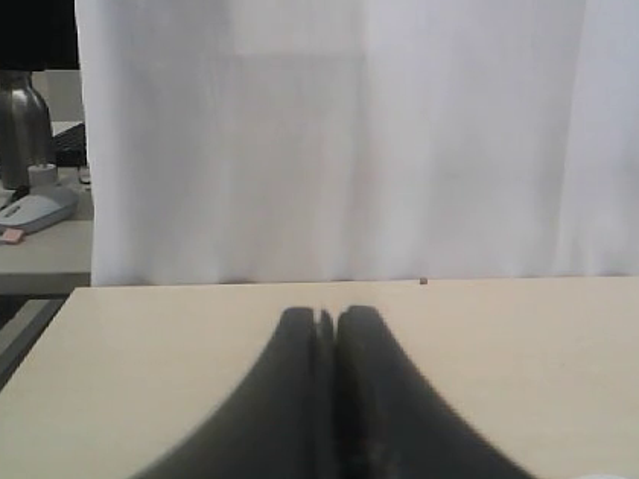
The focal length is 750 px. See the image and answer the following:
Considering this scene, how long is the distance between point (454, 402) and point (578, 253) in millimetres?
244

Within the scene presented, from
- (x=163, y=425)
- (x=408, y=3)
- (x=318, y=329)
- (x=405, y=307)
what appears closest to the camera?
(x=318, y=329)

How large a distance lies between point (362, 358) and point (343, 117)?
0.570 meters

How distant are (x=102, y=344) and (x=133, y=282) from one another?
112 millimetres

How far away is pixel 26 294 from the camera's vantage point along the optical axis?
2.773ft

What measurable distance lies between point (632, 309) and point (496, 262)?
0.410 feet

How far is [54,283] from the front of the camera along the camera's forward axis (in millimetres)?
837

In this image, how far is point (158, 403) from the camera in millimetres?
558

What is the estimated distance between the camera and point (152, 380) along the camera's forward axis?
0.586 metres

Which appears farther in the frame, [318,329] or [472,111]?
[472,111]

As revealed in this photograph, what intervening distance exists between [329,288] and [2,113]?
64.4 centimetres

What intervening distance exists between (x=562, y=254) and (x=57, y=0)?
690 millimetres

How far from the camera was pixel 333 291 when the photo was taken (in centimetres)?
71.6

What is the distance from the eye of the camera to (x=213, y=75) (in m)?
0.646

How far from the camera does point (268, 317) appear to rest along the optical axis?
0.674 meters

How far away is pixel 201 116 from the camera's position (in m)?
0.663

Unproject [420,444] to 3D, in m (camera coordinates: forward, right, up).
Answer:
(0.077, 0.010, -0.021)

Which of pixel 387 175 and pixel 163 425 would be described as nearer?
pixel 163 425

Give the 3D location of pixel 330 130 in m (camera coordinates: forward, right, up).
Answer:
(0.661, 0.010, 0.098)

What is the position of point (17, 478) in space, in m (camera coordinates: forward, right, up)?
(0.491, -0.190, -0.149)

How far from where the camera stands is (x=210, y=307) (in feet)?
2.278

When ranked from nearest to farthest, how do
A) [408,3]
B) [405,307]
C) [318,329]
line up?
1. [318,329]
2. [408,3]
3. [405,307]

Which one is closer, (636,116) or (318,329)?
(318,329)
